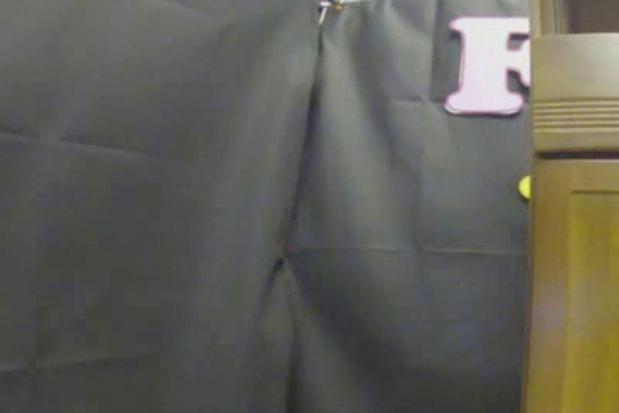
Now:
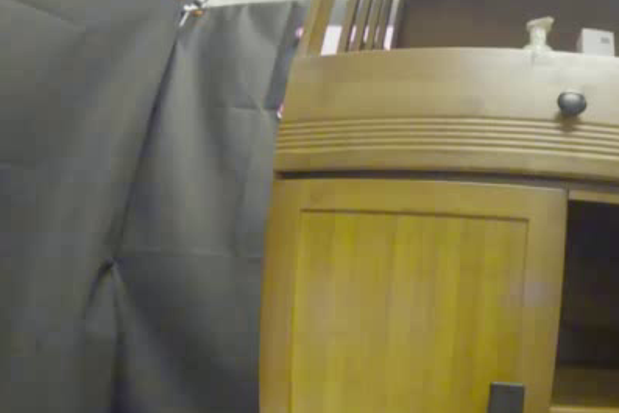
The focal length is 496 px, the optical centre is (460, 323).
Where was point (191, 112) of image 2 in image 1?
[353, 106]
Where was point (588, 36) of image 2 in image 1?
out of view
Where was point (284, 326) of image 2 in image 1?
[561, 314]
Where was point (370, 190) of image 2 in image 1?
out of view
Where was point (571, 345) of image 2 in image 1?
out of view
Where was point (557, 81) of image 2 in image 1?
out of view
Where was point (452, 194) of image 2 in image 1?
out of view
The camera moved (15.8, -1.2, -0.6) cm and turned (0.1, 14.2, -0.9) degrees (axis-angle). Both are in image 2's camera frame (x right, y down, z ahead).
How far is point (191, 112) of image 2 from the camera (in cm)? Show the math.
Same point in image 1: (353, 106)
Lens distortion: too large to triangulate
Estimated depth: about 101.5 cm
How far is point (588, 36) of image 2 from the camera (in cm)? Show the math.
Same point in image 1: out of view, so can't triangulate
Estimated depth: about 65.5 cm
